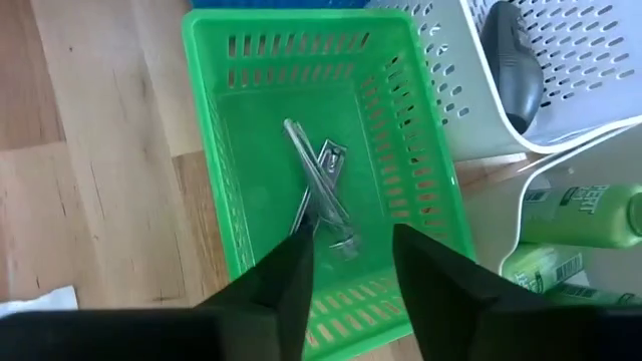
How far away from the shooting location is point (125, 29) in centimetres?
17.5

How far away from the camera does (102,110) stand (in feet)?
0.54

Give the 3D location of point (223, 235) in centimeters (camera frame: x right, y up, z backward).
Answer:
(-3.9, -2.1, -12.3)

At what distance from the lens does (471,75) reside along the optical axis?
0.15 metres

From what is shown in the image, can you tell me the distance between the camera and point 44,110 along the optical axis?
15.7cm

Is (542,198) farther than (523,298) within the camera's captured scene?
Yes

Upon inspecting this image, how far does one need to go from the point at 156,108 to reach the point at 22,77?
60mm

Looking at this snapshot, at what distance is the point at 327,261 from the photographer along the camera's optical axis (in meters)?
0.19

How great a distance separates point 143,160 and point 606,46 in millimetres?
293

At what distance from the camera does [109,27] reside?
0.17 m

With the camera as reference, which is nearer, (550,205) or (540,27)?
(550,205)

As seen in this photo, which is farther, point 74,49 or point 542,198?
point 542,198

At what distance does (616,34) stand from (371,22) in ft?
0.56

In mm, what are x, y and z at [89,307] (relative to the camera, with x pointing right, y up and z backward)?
(-112, -60, -152)

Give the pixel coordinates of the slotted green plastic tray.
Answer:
(236,217)

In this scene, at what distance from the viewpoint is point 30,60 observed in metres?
0.16

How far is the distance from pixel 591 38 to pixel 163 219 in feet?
0.96

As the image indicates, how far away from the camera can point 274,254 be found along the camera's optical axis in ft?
0.27
